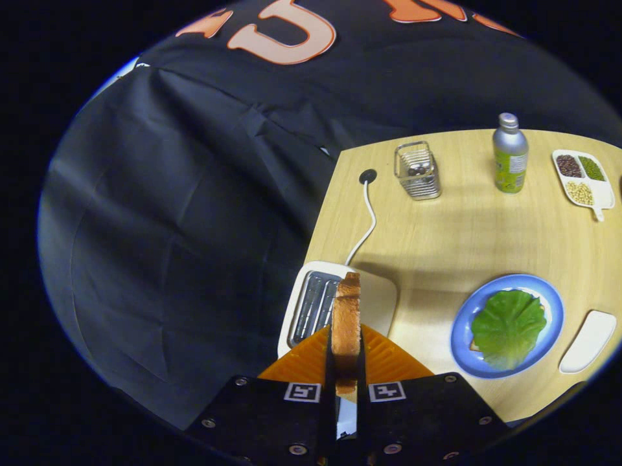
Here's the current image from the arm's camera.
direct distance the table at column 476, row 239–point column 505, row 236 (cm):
5.9
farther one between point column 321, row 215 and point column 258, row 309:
point column 258, row 309
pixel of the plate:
column 464, row 323
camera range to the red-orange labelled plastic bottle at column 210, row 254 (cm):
Red-orange labelled plastic bottle not found
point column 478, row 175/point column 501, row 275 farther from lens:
point column 478, row 175
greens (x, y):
column 508, row 327
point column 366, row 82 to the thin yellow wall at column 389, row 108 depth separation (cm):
No thin yellow wall in view
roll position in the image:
Not visible
